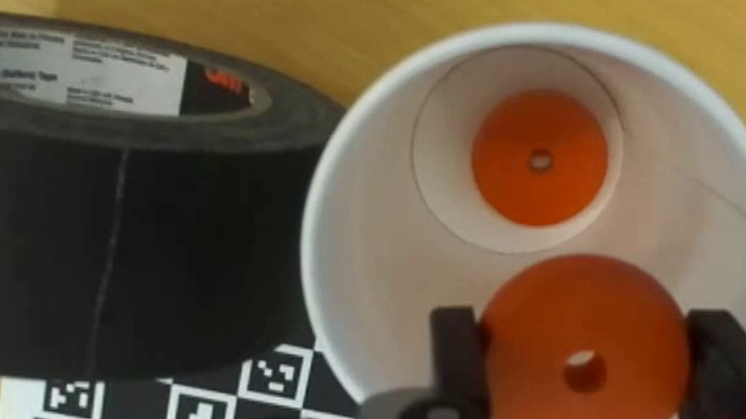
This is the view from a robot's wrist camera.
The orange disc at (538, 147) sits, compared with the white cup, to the right in the photo.
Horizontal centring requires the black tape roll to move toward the right.
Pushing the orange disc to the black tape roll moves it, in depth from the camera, closer
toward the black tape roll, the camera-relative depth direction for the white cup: closer
